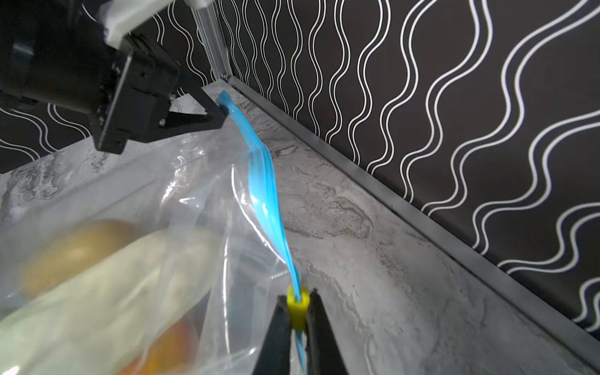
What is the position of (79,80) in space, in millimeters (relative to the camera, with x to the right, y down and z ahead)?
(-139, -63, 141)

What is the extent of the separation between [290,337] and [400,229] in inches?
7.84

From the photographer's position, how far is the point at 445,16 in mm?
170

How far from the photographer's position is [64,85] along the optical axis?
13.7 centimetres

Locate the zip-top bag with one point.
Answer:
(122,262)

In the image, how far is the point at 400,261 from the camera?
222 millimetres

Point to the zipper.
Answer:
[265, 190]

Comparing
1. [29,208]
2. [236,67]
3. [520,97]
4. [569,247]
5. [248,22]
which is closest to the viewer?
[520,97]

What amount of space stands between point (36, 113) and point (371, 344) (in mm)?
575

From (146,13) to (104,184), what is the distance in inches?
9.98

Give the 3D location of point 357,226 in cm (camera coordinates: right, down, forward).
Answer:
(6.0, 3.8, 24.7)

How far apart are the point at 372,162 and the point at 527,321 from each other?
0.194 m

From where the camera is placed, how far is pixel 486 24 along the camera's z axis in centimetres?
15.5

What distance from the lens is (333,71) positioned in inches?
11.21

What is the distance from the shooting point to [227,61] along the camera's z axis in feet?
1.621

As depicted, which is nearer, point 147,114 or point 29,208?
point 147,114

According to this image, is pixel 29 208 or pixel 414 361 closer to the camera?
pixel 414 361

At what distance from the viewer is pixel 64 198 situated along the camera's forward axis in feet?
0.988

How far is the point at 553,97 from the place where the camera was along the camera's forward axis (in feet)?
0.487
